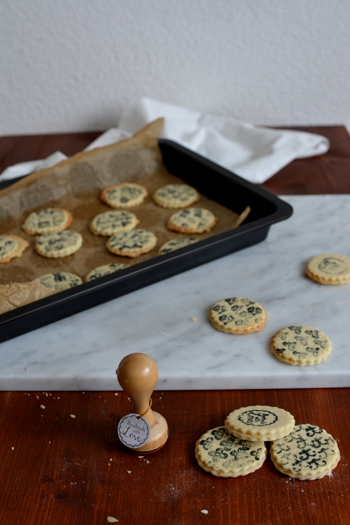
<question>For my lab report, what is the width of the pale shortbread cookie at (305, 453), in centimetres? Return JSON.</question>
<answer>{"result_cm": 5.3}</answer>
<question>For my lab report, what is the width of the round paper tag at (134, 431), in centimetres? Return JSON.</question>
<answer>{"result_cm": 2.7}</answer>
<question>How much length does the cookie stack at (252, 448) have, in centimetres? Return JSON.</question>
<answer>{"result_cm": 11.0}</answer>
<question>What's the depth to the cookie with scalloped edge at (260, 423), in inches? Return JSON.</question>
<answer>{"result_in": 23.9}</answer>
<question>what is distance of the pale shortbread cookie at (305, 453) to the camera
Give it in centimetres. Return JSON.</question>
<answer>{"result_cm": 60.1}</answer>
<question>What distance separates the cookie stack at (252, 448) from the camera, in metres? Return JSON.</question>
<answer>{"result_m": 0.603}</answer>
